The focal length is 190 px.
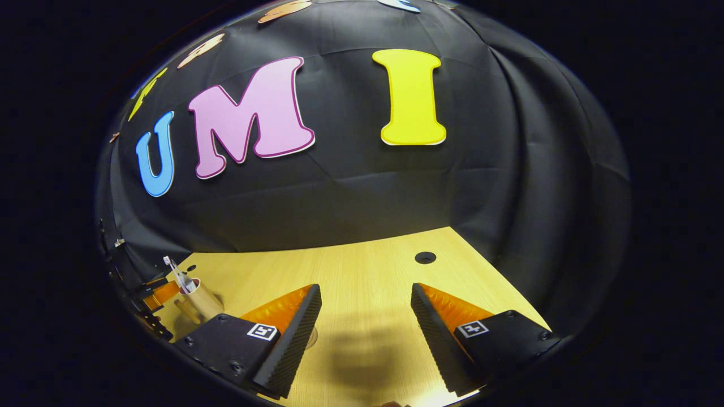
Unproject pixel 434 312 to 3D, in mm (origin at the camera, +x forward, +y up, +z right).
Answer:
(92, -75, 46)

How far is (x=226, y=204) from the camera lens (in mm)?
429

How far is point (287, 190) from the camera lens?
42.9 cm

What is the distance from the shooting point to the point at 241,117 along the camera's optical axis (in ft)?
1.038

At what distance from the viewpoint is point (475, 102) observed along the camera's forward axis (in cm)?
33.4

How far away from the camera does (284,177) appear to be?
1.349 ft

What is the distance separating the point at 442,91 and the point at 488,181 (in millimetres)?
311

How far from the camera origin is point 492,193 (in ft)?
1.463

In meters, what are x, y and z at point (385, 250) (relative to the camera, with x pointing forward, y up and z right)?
(0.472, -0.125, 0.060)

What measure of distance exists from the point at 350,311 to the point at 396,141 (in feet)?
1.361

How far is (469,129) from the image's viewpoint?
37.1cm

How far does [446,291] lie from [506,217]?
367 mm

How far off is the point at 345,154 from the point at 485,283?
0.437m

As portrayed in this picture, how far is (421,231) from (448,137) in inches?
12.29

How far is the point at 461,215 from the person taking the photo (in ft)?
1.610

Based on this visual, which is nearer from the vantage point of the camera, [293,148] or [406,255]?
[293,148]

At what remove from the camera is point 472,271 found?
0.316 metres

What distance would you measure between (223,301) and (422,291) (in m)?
0.482

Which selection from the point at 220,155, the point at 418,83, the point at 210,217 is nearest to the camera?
the point at 418,83

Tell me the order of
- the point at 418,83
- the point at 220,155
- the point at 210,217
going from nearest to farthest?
the point at 418,83, the point at 220,155, the point at 210,217

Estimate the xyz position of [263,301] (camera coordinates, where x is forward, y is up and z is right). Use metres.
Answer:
(0.314, -0.236, -0.224)

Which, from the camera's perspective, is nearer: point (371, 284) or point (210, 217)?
point (371, 284)

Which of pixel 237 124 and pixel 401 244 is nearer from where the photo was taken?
pixel 237 124
